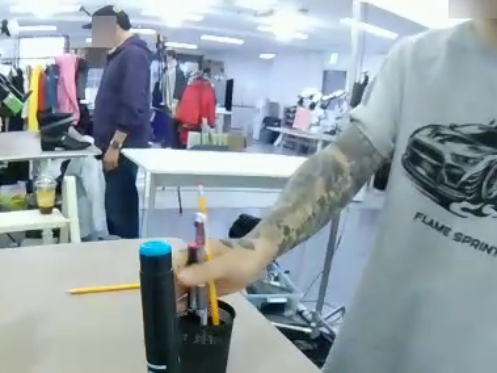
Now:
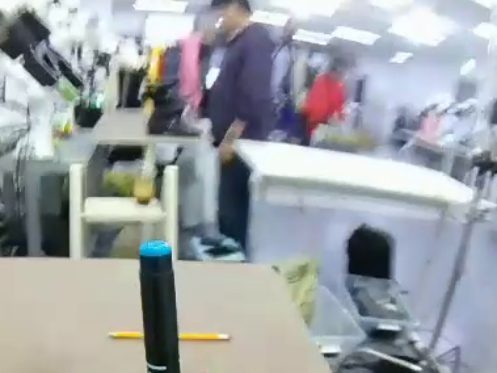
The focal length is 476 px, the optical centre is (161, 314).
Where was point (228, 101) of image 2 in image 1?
[110, 114]
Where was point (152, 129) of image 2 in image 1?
[44, 146]
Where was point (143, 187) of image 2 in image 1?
[46, 197]
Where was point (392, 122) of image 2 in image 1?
[261, 121]
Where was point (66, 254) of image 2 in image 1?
out of view
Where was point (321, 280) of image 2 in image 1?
hidden
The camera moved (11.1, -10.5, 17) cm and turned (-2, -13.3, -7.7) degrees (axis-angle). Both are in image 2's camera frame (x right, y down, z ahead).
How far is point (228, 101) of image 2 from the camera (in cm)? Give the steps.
In image 1: (110, 114)
Lens distortion: too large to triangulate
Depth by eye ≈ 248.8 cm
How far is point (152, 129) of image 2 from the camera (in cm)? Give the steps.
In image 1: (44, 146)
Lens distortion: too large to triangulate
Depth by eye ≈ 213.7 cm
